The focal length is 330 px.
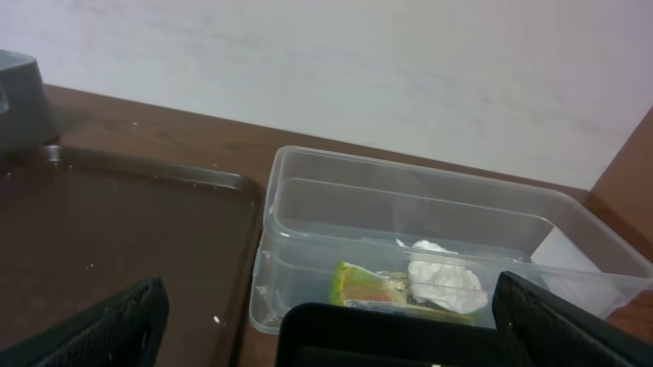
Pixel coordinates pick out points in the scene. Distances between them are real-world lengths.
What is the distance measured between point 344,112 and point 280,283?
0.38m

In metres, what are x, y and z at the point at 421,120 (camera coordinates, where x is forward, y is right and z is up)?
(0.593, 0.176, 0.110)

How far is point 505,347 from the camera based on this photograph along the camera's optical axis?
0.09 metres

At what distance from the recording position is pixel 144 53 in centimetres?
55.4

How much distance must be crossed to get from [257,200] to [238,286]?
0.13m

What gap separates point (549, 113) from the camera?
1.890 ft

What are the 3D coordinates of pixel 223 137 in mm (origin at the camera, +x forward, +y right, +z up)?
(541, -162, 74)

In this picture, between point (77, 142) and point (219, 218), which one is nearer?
point (219, 218)

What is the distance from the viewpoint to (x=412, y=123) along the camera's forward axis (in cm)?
59.6

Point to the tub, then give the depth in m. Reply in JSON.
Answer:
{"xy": [305, 204], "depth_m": 0.345}

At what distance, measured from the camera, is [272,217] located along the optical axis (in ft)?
0.78

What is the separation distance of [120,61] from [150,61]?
0.05 m

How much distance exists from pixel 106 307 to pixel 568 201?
1.328 ft

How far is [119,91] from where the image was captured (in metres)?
0.59

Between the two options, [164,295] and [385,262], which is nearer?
[164,295]

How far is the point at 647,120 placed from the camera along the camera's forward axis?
0.57 metres

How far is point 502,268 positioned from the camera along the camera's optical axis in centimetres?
26.0

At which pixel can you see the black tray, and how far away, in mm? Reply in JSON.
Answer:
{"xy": [388, 331], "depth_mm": 244}

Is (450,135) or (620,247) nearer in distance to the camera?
(620,247)
